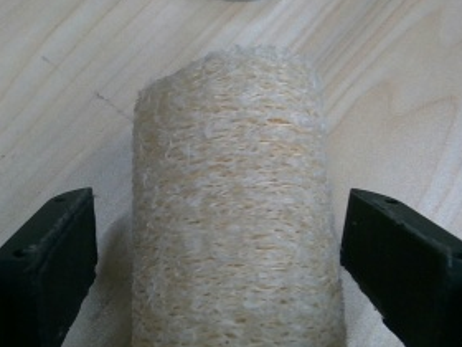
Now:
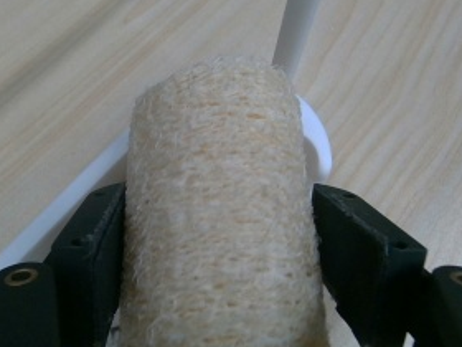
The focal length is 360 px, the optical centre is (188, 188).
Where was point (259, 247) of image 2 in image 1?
moved
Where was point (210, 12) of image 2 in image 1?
out of view
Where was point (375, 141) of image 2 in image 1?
out of view
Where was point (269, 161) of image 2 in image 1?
moved
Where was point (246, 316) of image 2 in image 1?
moved
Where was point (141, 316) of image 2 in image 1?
on the gripper
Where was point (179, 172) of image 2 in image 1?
moved
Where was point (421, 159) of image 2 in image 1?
out of view
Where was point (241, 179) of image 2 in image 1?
moved
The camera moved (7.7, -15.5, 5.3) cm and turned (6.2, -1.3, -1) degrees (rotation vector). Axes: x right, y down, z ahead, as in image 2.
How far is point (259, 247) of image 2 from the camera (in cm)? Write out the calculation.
Same point in image 1: it moved, so can't triangulate
Depth ≈ 6.6 cm
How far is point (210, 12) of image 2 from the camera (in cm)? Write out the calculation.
Same point in image 1: out of view, so can't triangulate
Depth ≈ 16.2 cm
